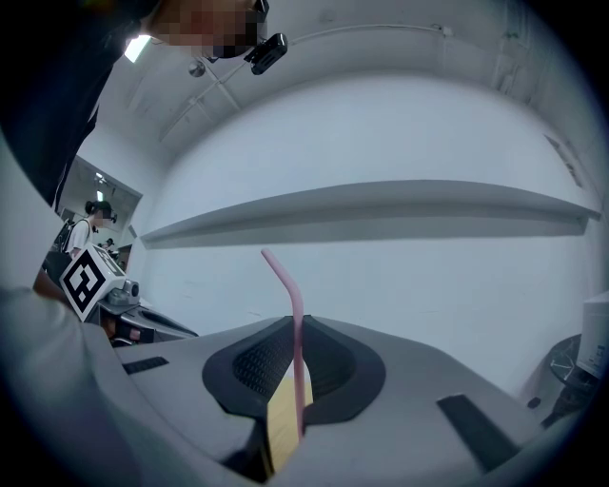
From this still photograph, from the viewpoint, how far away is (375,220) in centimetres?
55.8

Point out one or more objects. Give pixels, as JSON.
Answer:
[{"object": "straw", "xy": [284, 277]}]

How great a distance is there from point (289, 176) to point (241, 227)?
0.433 metres

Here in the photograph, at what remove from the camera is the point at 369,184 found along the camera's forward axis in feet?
1.453

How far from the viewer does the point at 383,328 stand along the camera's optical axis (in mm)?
415

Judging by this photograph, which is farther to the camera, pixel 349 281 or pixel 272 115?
pixel 272 115

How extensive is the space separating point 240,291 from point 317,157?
0.735 meters

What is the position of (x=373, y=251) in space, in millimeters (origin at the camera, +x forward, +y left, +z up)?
(520, -265, -32)

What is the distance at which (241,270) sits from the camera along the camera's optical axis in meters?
0.710

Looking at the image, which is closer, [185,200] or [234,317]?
[234,317]

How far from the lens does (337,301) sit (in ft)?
1.654

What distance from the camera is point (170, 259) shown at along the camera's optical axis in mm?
1077

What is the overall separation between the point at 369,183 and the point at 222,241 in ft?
2.850

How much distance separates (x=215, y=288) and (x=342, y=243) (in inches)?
29.06

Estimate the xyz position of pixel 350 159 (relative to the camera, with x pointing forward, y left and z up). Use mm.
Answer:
(509, -183, 333)

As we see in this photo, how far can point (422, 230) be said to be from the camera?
0.474 m

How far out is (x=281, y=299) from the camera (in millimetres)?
584

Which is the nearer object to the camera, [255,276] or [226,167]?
[255,276]
